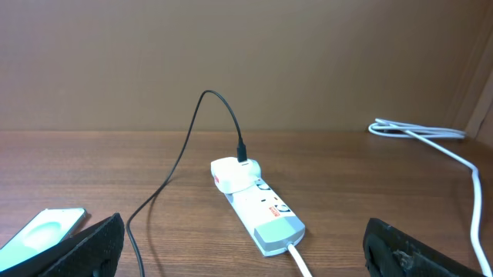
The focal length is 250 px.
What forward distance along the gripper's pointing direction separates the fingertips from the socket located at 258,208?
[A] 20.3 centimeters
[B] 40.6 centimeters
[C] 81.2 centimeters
A
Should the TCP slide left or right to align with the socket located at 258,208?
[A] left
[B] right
B
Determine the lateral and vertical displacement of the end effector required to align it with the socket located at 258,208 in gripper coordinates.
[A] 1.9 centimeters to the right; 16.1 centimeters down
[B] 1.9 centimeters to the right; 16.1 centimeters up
A
